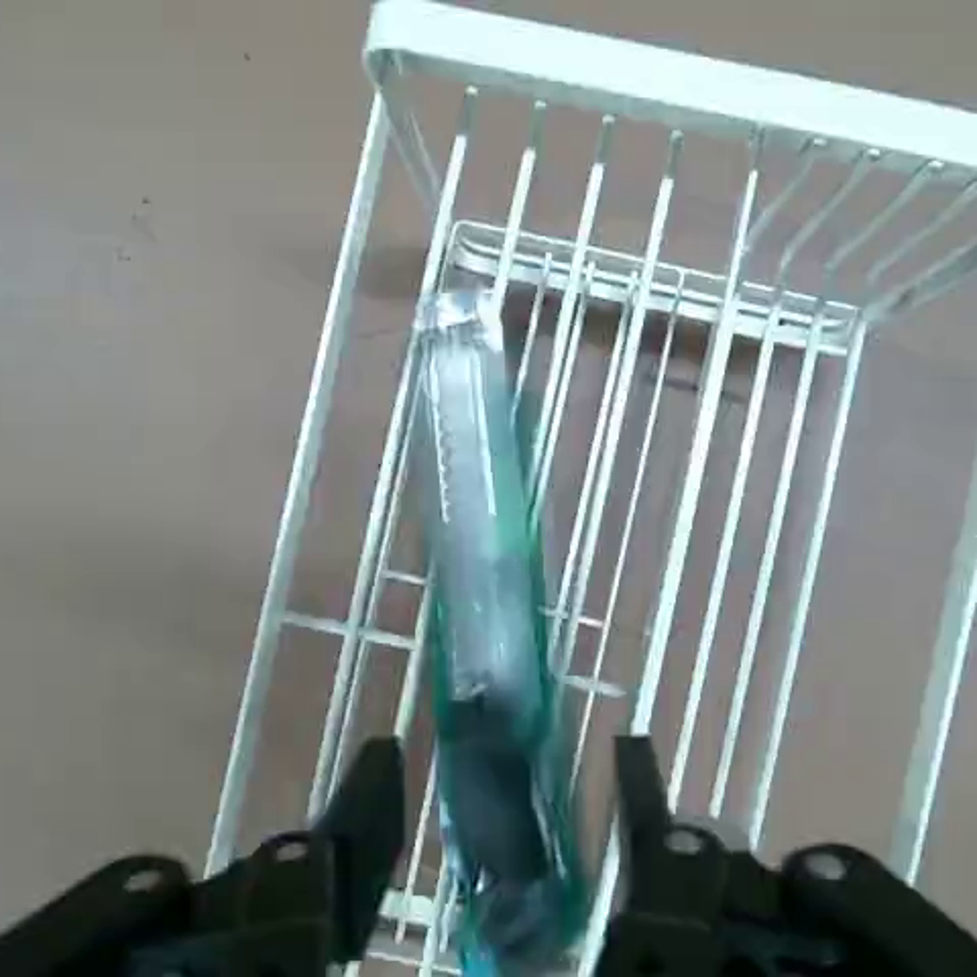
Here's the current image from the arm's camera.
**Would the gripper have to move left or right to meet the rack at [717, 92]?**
right

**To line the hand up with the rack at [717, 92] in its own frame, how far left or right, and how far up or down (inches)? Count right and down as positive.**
[1.8, -5.6]

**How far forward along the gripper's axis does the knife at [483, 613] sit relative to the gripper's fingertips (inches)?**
1.2

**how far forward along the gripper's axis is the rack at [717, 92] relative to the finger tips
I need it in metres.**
0.040

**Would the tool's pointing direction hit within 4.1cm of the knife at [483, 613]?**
Yes

